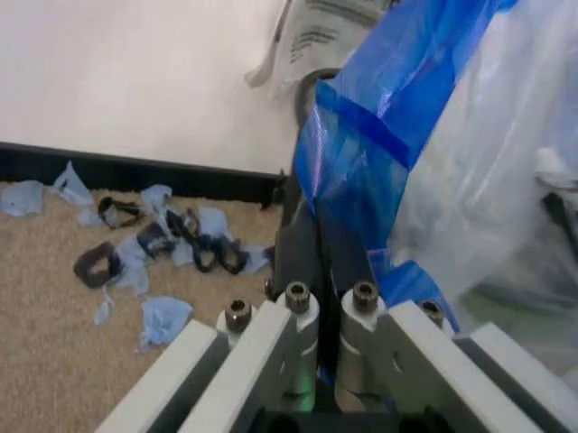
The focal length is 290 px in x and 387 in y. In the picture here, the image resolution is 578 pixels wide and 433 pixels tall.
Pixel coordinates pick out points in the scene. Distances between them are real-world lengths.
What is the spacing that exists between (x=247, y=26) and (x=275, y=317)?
1.411ft

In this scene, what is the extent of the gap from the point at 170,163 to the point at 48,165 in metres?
0.18

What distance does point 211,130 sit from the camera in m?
0.50

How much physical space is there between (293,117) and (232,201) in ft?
0.54

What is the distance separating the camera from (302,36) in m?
0.41

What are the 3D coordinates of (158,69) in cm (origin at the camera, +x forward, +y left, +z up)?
(43.0, 19.0, 16.4)

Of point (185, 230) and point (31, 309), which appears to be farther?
point (185, 230)

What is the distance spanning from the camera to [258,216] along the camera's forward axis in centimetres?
56.0

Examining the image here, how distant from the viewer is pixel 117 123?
45.1 cm

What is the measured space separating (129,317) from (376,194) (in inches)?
14.28

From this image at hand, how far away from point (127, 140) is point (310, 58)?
1.006 feet

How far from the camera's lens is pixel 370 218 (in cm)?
12.6

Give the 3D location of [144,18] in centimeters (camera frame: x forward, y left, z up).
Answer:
(39.5, 19.3, 20.4)

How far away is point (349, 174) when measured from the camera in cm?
12.2

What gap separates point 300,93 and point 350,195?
40.4cm

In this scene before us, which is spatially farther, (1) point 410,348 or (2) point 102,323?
(2) point 102,323

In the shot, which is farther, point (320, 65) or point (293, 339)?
point (320, 65)

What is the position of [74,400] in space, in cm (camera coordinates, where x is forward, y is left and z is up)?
(30.4, 22.3, -14.3)

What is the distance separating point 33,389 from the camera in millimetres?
300

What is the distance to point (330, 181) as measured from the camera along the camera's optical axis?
12.7cm

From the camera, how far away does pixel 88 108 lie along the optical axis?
43.1cm

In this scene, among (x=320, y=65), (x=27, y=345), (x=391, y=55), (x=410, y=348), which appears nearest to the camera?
(x=410, y=348)

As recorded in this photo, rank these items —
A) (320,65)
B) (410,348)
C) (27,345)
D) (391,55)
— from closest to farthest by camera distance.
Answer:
(410,348)
(391,55)
(27,345)
(320,65)
